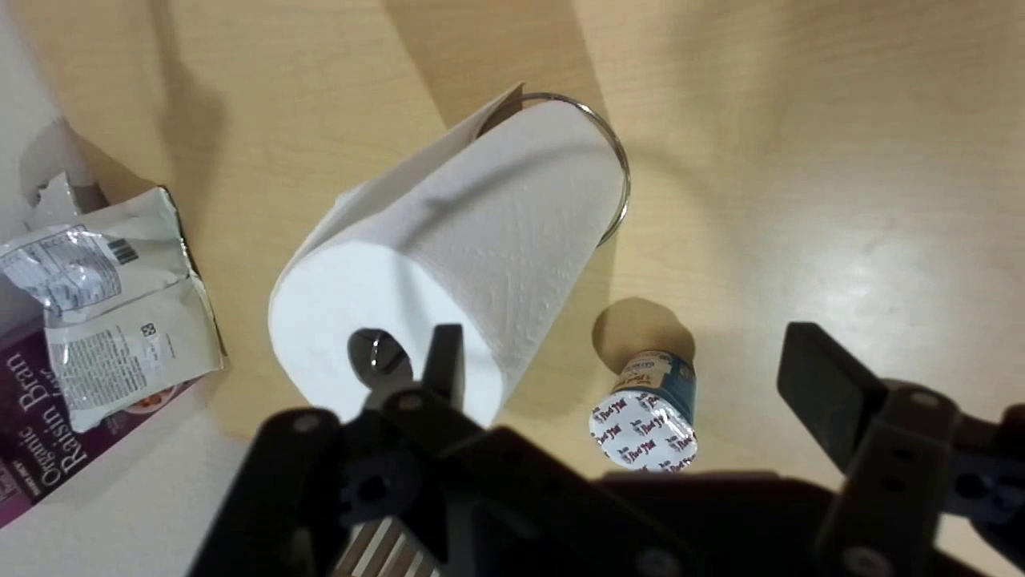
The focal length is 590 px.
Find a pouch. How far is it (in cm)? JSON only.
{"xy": [131, 341], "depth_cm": 77.1}
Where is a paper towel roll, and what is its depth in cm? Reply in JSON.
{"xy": [460, 248], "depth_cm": 29.5}
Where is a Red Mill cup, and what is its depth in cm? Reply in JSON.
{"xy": [644, 428], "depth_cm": 52.5}
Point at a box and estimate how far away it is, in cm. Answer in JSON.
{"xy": [48, 437], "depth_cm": 75.6}
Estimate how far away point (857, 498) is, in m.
0.082
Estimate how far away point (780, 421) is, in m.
0.570
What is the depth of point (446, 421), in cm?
11.0
